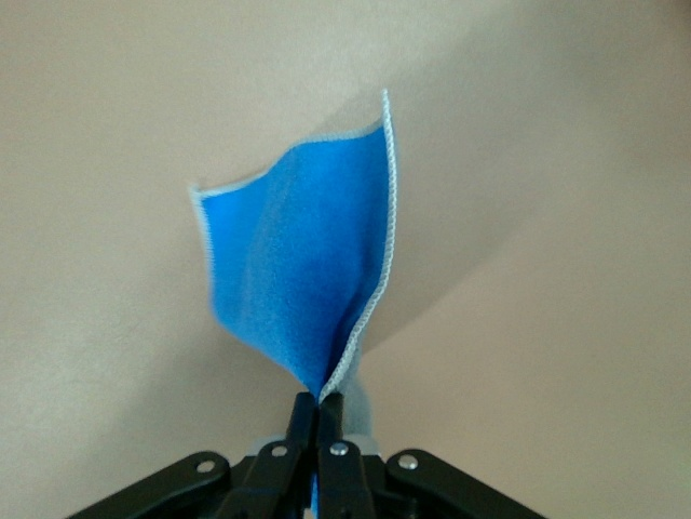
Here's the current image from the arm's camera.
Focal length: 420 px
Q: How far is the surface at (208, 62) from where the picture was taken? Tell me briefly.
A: Approximately 30.4 centimeters.
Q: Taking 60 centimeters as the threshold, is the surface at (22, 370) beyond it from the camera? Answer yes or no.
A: no
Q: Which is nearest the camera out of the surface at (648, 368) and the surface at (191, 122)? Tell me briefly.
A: I'd say the surface at (191, 122).
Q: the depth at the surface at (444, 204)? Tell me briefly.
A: 34.6 centimeters or so.
